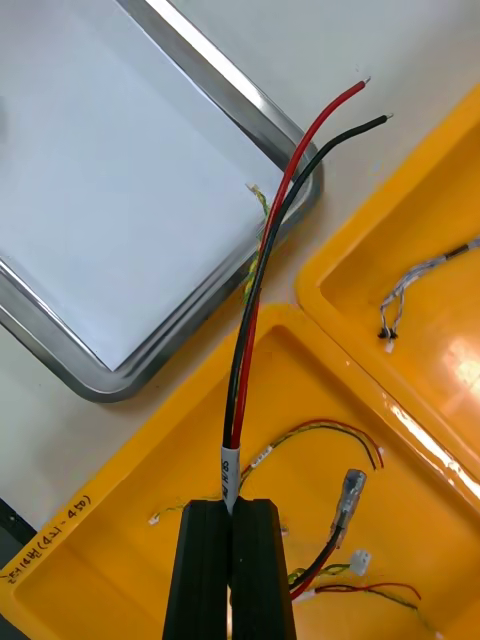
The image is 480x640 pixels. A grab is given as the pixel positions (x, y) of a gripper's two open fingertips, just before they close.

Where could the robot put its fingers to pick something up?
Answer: [[359, 345], [410, 325]]

